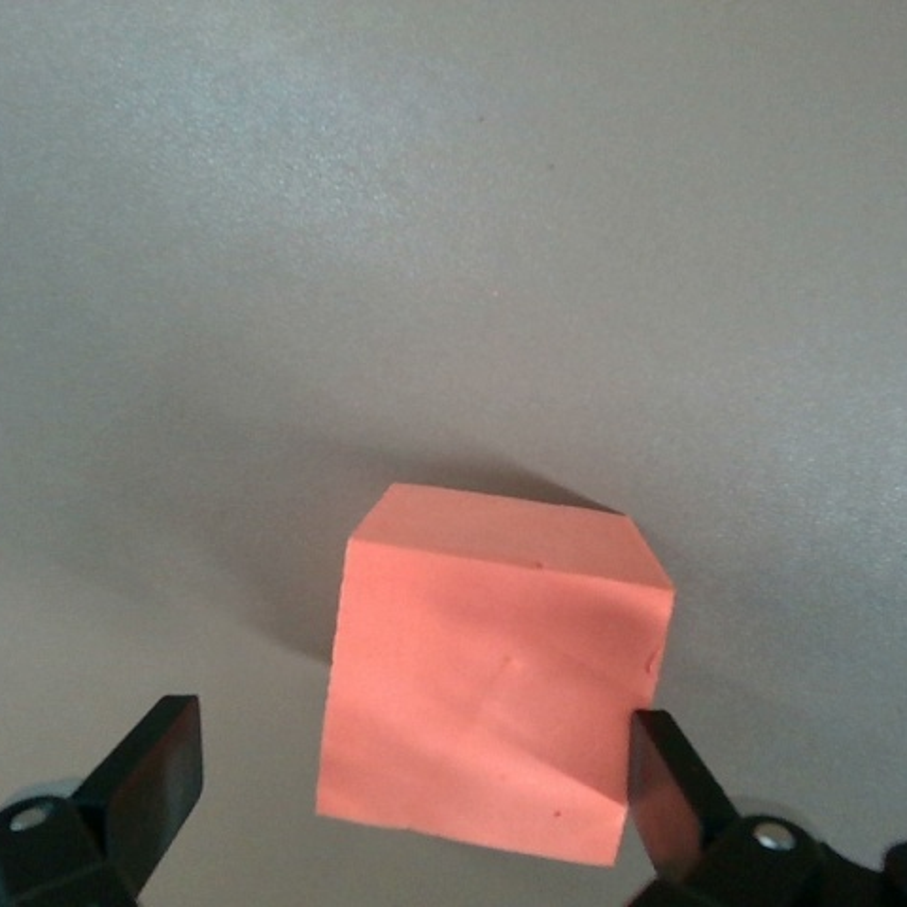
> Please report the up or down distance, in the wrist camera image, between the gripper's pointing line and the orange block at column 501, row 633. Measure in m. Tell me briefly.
Target offset 0.031 meters up.
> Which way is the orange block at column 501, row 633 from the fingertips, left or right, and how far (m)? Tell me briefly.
Estimate: 0.018 meters right.
